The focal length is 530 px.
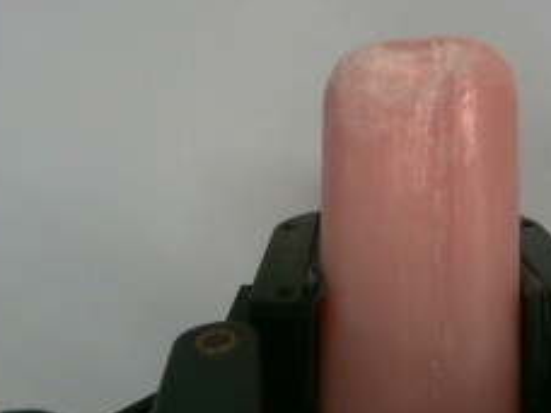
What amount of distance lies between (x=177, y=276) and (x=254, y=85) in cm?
6.5

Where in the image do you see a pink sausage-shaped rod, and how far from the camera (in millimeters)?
(419, 286), 72 millimeters

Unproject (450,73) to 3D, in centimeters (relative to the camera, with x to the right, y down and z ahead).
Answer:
(2.4, -1.9, 7.1)

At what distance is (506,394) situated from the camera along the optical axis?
71mm

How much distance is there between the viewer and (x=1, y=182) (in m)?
0.189

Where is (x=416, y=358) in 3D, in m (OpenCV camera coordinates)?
(0.020, 0.021, 0.071)

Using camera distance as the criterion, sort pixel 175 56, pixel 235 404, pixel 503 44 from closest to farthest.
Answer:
pixel 235 404 < pixel 503 44 < pixel 175 56

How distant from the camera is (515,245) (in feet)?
0.247

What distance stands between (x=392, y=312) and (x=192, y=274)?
0.102m

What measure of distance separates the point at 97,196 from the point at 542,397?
14.8cm

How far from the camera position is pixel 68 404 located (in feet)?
0.547

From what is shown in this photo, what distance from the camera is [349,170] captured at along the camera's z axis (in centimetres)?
7.7

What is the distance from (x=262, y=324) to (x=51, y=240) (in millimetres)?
126

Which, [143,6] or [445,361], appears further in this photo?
[143,6]

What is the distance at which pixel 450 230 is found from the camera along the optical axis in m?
0.071

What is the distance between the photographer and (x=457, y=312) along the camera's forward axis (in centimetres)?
7.0

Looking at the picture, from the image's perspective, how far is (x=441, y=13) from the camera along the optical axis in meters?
0.164

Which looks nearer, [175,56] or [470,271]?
[470,271]
